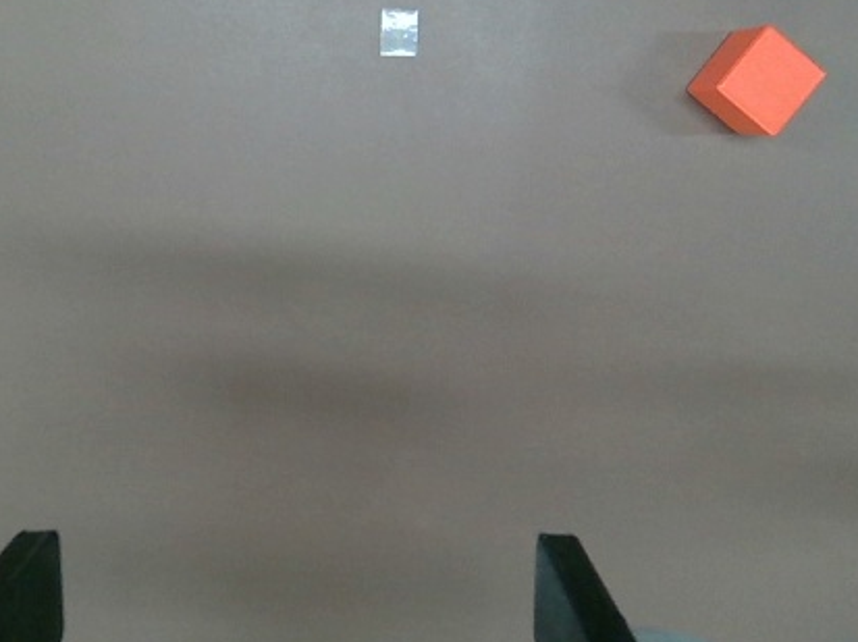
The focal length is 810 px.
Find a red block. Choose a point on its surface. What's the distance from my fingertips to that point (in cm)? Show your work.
Where the fingertips would meet: pixel (300, 552), depth ≈ 16.4 cm
Red block: pixel (757, 82), depth ≈ 49.0 cm
Forward = object depth - fingertip depth = 49.0 - 16.4 = 32.6 cm
Right of the fingertips ≈ 25.9 cm
Down from the fingertips ≈ -16.4 cm
Total distance = √(forward² + right² + down²) = √(32.6² + 25.9² + (-16.4)²) = 44.7 cm
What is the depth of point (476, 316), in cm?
56.4
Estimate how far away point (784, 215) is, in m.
0.552
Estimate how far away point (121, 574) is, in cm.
59.8
